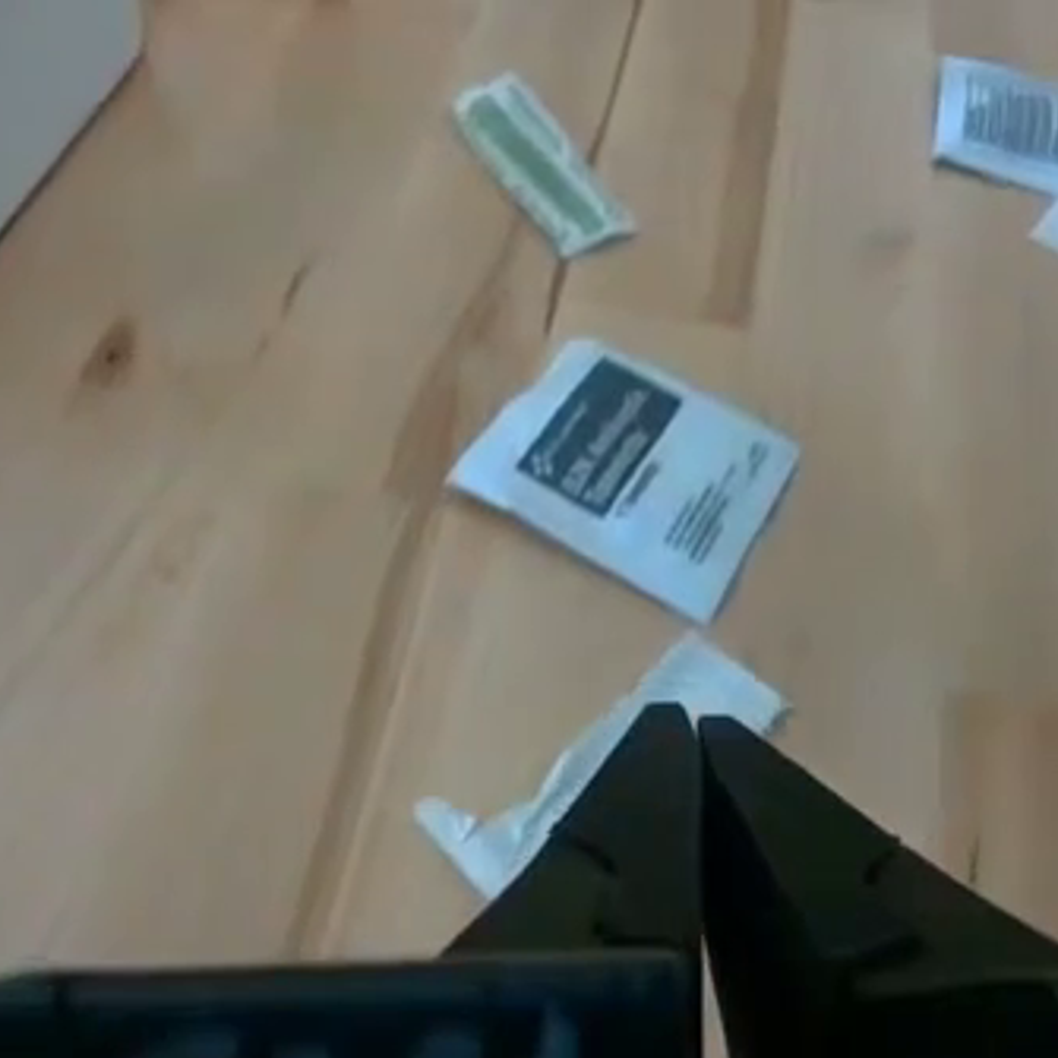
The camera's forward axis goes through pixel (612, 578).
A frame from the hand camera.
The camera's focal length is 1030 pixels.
in camera coordinates (x right, y down, z forward), what is the position of the green strip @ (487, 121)? use cm. -> -3.1, -11.5, 25.7
How many cm is the small white packet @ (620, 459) from the camera along each axis? The axes are x right, y down, z forward; give signed x, y, z. -> 0.2, -2.3, 20.4
